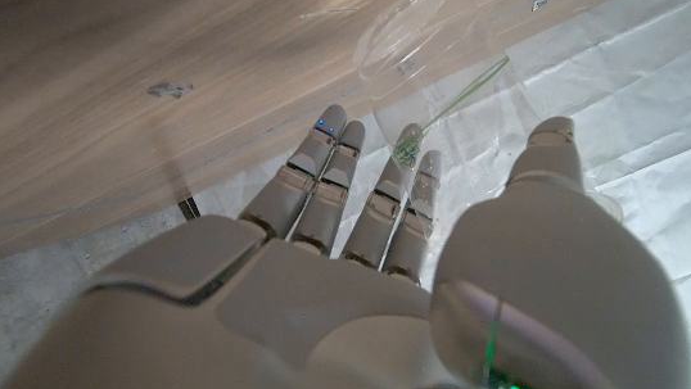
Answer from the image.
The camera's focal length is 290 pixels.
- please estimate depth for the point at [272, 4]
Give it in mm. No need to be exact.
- 142 mm.
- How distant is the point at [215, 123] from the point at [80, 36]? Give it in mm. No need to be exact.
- 160 mm.
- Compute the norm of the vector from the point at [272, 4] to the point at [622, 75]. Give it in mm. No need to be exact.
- 698 mm.
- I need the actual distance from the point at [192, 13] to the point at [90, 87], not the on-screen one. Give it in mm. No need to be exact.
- 68 mm.
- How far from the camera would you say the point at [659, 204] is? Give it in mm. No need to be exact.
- 525 mm.
